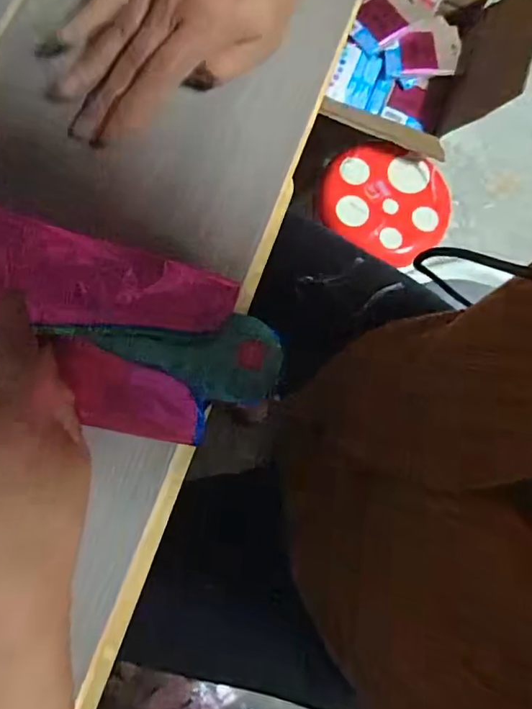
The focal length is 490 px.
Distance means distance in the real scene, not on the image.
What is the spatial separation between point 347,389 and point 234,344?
10.20 inches

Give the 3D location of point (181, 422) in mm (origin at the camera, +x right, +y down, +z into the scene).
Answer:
(-43, 32, 246)

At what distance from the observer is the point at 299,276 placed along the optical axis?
56.0 cm

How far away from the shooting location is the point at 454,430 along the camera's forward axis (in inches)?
19.05

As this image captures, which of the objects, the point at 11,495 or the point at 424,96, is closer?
the point at 11,495

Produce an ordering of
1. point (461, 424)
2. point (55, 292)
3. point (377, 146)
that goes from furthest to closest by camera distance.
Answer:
point (377, 146)
point (461, 424)
point (55, 292)

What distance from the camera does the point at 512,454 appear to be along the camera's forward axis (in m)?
0.471

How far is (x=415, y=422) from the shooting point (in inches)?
19.27

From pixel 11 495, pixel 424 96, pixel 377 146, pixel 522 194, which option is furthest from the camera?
pixel 522 194

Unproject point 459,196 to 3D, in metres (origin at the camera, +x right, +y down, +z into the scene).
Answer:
(0.454, -0.385, 1.191)

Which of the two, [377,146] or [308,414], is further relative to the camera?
[377,146]

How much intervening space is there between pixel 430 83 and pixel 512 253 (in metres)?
0.417

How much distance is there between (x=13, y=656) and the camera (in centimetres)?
17.9

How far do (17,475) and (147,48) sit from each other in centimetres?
22.3

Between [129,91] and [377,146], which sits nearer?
[129,91]

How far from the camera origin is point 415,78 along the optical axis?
948 mm

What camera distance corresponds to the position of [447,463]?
48.2 centimetres

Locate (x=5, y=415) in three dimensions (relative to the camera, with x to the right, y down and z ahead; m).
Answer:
(-0.119, 0.027, 0.215)

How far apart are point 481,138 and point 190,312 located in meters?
1.216

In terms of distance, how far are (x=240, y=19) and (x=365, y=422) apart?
14.19 inches

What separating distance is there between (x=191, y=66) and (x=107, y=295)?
0.439ft

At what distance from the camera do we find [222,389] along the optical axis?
0.828 feet

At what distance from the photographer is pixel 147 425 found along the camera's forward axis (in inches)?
9.61
